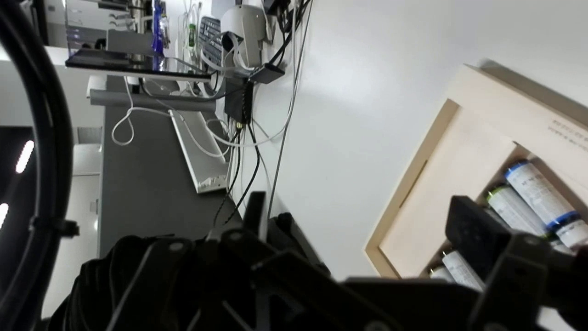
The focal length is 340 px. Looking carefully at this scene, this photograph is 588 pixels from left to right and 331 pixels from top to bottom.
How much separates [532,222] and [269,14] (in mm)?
673

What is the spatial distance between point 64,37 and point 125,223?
16.399ft

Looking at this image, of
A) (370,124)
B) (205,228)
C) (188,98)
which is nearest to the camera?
(370,124)

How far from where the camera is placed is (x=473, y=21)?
0.358 m

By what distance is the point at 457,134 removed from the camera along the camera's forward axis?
1.229 ft

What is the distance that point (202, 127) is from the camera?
59.76 inches

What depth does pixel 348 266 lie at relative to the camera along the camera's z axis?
575mm

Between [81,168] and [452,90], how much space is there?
151.5 cm

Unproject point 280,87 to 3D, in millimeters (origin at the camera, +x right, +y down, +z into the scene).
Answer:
(-34, -185, 782)

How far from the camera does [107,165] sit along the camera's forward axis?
1237mm

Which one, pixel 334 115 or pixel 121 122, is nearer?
pixel 334 115

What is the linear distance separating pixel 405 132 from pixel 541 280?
377 millimetres

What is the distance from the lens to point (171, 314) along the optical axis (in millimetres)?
82

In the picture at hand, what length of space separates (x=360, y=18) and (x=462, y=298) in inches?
20.08

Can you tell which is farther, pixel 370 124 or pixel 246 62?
pixel 246 62

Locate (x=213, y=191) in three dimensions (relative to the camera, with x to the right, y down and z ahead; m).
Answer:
(-0.293, 0.088, 1.202)

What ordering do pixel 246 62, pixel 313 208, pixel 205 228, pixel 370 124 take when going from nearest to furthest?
pixel 370 124 < pixel 313 208 < pixel 246 62 < pixel 205 228

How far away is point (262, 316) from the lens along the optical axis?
0.324 feet

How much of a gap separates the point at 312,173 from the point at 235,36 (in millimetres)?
433

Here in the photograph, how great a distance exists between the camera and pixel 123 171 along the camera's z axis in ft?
4.026

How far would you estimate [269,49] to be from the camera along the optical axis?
2.695 feet

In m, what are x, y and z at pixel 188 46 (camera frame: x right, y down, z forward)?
(-0.529, -0.596, 1.668)

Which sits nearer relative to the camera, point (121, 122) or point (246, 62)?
point (246, 62)
